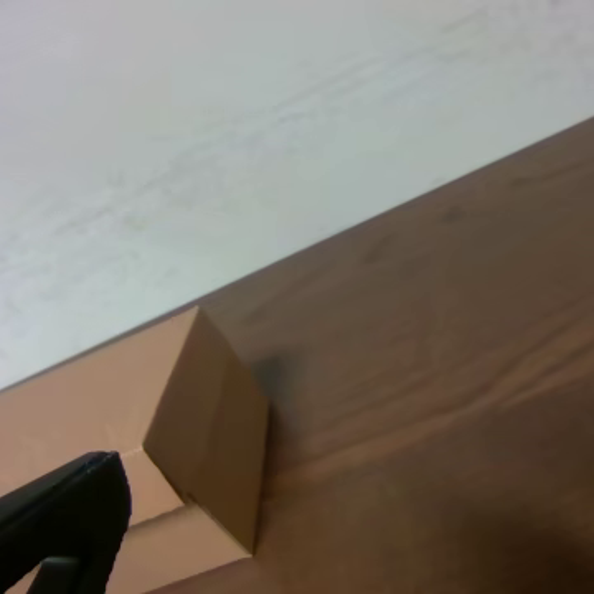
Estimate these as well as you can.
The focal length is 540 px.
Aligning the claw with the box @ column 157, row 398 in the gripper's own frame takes 11.9 cm to the left and 9.8 cm down.
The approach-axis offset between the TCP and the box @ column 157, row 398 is 16.4 cm.
